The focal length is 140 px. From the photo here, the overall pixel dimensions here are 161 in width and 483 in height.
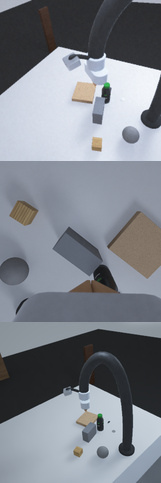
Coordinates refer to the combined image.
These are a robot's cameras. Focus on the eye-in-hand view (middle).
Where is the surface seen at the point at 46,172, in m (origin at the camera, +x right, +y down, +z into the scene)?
(-0.078, -0.158, 0.313)

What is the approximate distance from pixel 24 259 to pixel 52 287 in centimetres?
10.7

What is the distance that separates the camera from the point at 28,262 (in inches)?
14.40

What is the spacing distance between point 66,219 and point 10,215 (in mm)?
123

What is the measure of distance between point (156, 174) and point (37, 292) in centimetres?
42.4

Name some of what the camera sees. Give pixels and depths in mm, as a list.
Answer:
- bottle (105, 277): 300 mm
- block (23, 213): 296 mm
- box (78, 251): 272 mm
- ball (13, 271): 305 mm

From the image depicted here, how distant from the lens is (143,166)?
0.311 meters

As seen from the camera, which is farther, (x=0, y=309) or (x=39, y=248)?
(x=0, y=309)

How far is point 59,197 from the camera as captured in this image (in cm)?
32.7

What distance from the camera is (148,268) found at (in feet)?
1.136

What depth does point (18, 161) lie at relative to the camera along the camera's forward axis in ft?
1.008

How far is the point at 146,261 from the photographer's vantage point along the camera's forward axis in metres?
0.341

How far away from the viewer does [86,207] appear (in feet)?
1.089

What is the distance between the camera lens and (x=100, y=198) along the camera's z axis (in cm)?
32.7

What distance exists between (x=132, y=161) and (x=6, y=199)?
12.00 inches

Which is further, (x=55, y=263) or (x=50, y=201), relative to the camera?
(x=55, y=263)

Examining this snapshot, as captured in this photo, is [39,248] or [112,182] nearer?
[112,182]

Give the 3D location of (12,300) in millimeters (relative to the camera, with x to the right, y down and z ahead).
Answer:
(-195, 169, 394)
